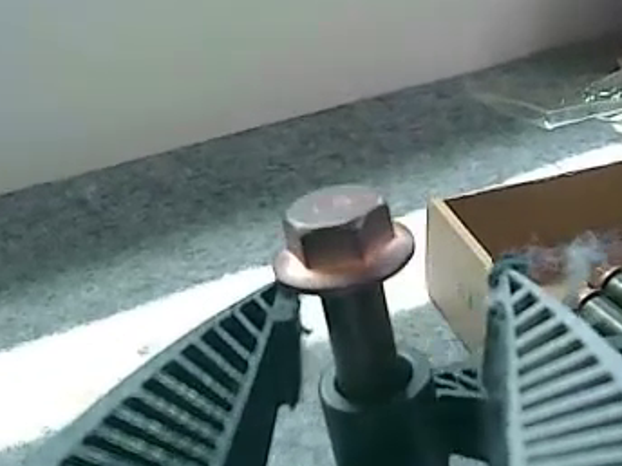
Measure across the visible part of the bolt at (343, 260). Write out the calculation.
Actual size ≈ 3.1 cm
Opposite edges: (338, 386), (346, 186)
Size in pixels = √((346 - 338)² + (386 - 186)²) = 200 px
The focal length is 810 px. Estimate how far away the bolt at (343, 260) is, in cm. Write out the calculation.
Distance = focal length × actual size / size in pixels = 810 × 3.1 / 200 = 12.6 cm
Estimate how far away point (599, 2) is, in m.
0.66
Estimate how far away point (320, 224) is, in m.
0.12
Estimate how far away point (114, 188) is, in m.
0.48
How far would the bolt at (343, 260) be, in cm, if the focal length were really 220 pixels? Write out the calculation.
Distance = focal length × actual size / size in pixels = 220 × 3.1 / 200 = 3.4 cm
